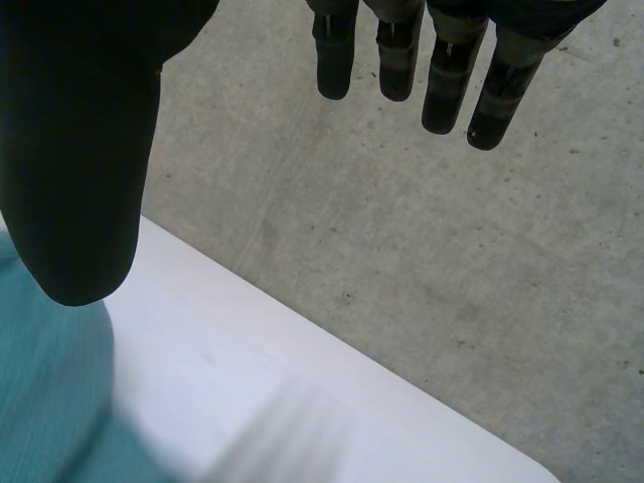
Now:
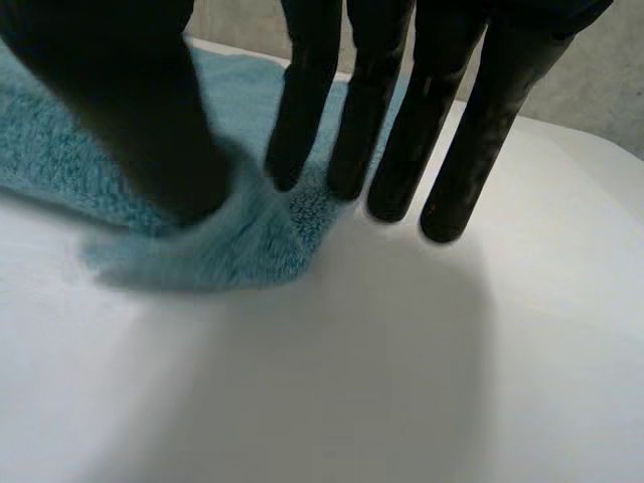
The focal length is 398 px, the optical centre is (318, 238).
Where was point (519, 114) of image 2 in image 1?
[490, 430]
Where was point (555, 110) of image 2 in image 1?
[523, 438]
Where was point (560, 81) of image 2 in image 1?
[530, 415]
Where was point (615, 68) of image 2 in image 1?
[578, 423]
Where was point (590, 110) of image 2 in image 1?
[554, 450]
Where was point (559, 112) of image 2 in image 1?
[526, 441]
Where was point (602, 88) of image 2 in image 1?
[566, 435]
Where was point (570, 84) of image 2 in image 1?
[538, 421]
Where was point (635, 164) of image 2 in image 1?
out of view
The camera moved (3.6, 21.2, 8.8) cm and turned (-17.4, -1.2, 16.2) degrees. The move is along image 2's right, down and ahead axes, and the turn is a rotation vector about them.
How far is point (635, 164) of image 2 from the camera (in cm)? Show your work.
In image 1: out of view, so can't triangulate
Depth by eye ≈ 43.9 cm
